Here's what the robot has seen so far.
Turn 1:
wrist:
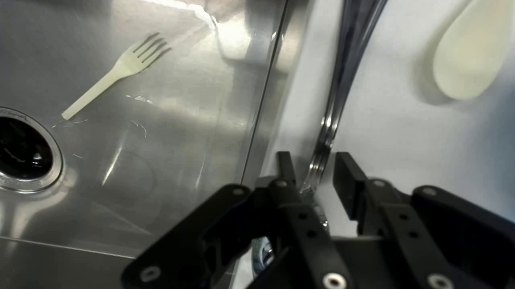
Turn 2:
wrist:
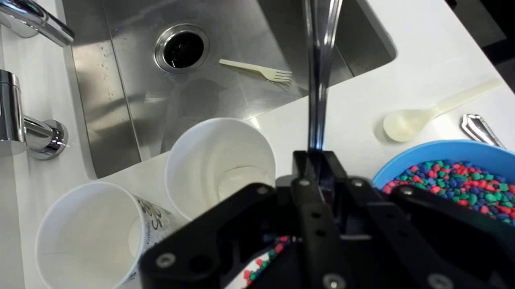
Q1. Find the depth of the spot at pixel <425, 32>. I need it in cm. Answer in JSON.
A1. {"result_cm": 36.5}

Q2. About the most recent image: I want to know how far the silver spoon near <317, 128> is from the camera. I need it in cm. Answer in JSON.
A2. {"result_cm": 15.9}

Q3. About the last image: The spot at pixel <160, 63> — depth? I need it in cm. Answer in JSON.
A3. {"result_cm": 60.4}

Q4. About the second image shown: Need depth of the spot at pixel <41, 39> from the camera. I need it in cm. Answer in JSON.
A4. {"result_cm": 43.6}

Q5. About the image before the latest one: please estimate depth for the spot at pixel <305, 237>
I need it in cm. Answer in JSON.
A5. {"result_cm": 8.7}

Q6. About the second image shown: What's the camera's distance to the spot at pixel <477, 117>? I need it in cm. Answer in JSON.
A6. {"result_cm": 32.5}

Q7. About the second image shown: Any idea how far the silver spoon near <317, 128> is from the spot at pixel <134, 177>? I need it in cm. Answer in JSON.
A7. {"result_cm": 27.1}

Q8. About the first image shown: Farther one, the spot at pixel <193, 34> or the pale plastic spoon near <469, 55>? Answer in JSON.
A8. {"result": "spot at pixel <193, 34>"}

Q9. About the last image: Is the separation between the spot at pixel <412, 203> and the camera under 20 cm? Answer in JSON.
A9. {"result": true}

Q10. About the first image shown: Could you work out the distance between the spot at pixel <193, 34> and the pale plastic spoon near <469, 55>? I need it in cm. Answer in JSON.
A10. {"result_cm": 24.4}

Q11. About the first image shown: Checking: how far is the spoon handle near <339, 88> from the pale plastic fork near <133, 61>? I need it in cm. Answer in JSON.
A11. {"result_cm": 24.1}

